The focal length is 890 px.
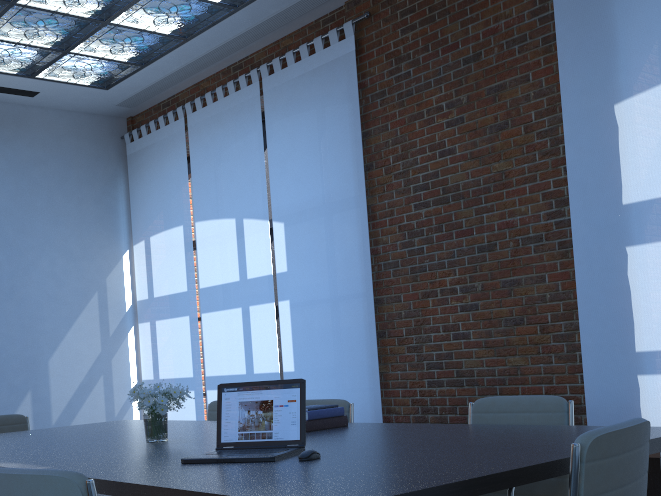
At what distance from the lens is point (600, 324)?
17.6ft

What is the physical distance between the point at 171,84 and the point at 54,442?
5.02m

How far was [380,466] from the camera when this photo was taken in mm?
2743

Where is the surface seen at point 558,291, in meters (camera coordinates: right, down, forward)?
(1.46, 0.28, 5.68)

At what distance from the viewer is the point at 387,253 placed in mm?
6877

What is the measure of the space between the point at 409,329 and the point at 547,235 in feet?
4.58

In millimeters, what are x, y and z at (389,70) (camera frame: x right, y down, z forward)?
(450, -1344, 6922)

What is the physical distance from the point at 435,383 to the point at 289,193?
7.29 feet

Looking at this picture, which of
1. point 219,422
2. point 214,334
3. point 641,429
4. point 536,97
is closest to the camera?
point 641,429

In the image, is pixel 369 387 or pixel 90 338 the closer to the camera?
pixel 369 387

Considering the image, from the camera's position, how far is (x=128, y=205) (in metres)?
9.95

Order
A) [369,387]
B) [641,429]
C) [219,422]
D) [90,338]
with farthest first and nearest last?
[90,338] → [369,387] → [219,422] → [641,429]

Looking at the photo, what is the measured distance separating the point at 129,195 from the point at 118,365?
1.90 metres

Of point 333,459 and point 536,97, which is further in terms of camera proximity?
point 536,97

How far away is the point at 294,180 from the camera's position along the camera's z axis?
7.65m

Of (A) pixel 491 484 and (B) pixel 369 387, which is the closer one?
(A) pixel 491 484

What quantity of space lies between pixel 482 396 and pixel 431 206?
1.44 m

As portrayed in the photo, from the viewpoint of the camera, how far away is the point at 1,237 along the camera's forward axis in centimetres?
895

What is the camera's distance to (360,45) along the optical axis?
7178 mm

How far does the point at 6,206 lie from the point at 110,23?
2.61 meters

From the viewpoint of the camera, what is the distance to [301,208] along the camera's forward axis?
7.57 meters

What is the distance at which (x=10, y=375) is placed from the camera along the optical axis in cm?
878

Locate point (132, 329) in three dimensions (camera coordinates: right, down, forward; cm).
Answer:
(-219, 90, 974)
